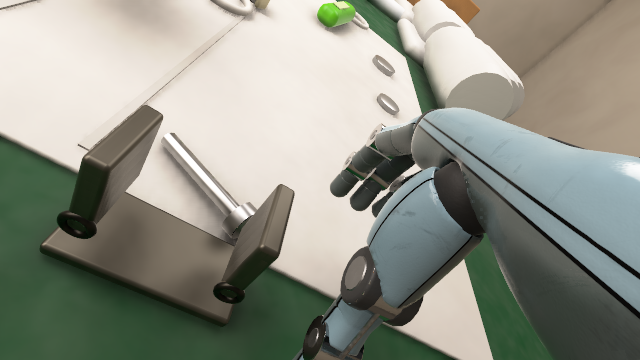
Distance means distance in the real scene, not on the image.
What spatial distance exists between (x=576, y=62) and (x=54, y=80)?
9.711 feet

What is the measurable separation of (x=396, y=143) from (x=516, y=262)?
0.114 m

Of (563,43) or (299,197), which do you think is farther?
(563,43)

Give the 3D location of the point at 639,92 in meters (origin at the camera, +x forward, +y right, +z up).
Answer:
(1.820, 1.760, 0.482)

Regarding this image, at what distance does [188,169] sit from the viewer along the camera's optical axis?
0.899 ft

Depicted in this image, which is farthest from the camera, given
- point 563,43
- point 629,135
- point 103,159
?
point 563,43

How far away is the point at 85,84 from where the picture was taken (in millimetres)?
280

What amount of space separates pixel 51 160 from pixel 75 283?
0.091 m

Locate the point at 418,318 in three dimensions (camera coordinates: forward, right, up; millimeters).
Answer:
(343, 102, -144)

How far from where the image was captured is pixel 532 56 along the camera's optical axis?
261.6cm

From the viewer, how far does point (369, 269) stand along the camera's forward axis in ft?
0.382

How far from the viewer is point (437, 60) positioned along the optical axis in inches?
41.82

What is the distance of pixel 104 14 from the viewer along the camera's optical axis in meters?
0.352

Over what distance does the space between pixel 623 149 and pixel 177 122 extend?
2.239 m

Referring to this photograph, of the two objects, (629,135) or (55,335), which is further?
(629,135)

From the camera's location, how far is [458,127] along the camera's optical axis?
0.372 feet

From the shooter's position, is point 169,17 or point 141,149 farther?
point 169,17

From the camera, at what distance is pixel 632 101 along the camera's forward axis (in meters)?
1.827

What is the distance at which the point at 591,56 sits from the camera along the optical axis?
7.305 ft

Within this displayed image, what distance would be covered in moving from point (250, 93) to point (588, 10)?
3032 millimetres

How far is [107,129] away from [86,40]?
11.7 cm

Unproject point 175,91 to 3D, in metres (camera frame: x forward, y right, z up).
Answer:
(0.342, -0.150, 0.092)

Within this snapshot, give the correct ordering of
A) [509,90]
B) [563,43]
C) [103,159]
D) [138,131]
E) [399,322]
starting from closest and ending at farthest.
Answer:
1. [399,322]
2. [103,159]
3. [138,131]
4. [509,90]
5. [563,43]
